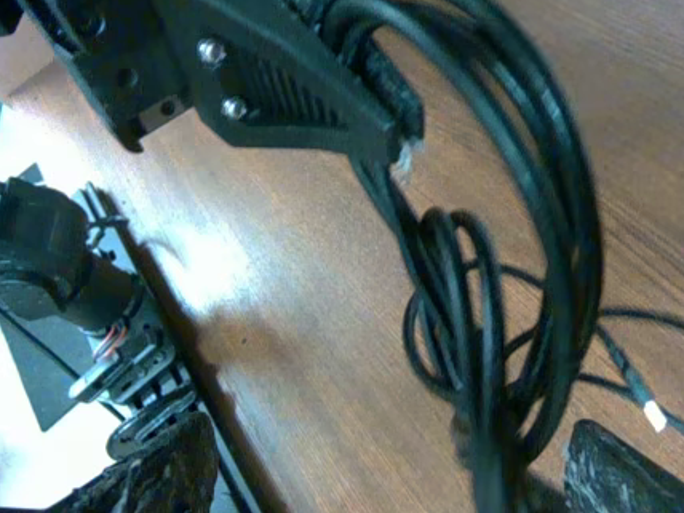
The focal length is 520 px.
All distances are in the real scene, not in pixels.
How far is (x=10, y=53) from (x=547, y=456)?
937 millimetres

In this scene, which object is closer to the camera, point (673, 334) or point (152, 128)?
point (152, 128)

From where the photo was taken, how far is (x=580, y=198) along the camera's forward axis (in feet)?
0.328

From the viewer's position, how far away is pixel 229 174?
59.3 centimetres

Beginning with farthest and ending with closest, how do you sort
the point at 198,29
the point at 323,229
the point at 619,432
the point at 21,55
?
the point at 21,55
the point at 323,229
the point at 619,432
the point at 198,29

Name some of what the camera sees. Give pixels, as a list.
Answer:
- cables (489,338)

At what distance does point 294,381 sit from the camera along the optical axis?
0.440 m

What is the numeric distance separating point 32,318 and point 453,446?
33.4 cm

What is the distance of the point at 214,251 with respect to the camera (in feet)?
1.789

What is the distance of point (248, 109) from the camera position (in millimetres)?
174

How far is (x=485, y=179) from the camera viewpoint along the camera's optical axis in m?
0.462

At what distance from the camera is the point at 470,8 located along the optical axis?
0.103 metres

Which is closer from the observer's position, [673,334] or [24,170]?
[673,334]

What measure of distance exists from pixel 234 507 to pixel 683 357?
335 millimetres

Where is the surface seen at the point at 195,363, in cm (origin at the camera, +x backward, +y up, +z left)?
(-48.8, -9.7, 13.1)

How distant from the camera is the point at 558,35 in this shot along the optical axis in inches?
20.15

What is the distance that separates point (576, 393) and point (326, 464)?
0.627 feet

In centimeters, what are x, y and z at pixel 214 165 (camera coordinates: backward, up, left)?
(-61.0, 10.4, 14.3)
